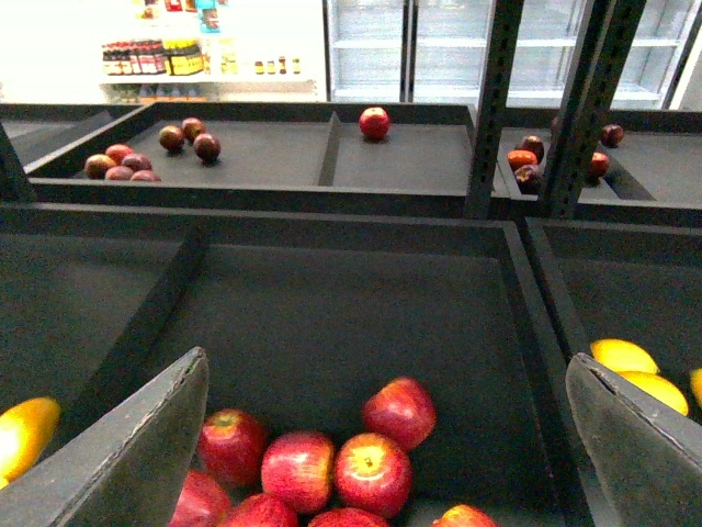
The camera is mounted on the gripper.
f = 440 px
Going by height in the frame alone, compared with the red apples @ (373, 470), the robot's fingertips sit higher.
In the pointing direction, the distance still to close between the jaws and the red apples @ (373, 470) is 0.20 m.
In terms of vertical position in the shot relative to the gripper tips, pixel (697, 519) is further down.
